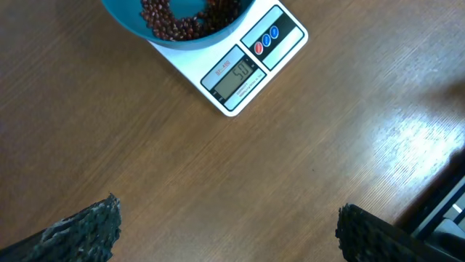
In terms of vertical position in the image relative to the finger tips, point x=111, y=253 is further down.
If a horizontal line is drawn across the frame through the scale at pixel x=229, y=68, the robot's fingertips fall below it.
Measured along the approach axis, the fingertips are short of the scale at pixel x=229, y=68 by 233 mm.
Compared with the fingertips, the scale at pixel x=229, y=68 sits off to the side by 4 mm to the left.
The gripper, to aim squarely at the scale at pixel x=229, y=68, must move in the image up.
